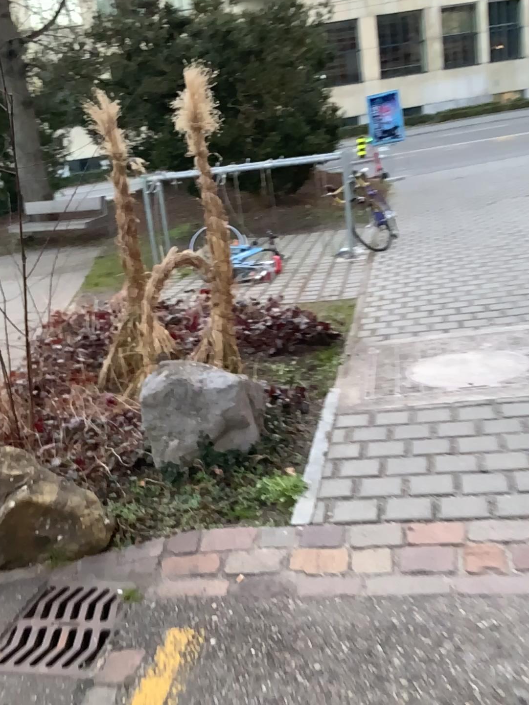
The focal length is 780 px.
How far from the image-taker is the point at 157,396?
345cm

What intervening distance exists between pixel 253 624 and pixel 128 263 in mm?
2288

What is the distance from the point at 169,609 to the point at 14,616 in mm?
542

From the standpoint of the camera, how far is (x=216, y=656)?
7.54 ft

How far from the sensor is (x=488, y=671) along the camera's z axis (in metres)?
2.09

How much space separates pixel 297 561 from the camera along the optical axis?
2732 mm

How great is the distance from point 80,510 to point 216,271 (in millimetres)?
1734

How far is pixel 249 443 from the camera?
354 cm

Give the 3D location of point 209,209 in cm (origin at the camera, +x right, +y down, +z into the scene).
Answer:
(-30, -77, 424)

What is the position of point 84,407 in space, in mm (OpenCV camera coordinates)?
(-946, 288, 4075)

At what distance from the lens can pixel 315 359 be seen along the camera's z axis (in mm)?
4894

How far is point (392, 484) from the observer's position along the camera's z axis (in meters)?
3.15

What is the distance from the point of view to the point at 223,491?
10.7ft

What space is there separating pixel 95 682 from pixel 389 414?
2051mm

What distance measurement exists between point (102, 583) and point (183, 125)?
2.53 metres

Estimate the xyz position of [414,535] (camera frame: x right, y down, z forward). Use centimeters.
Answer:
(53, 64, 276)

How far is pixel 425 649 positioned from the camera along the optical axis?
7.25 ft
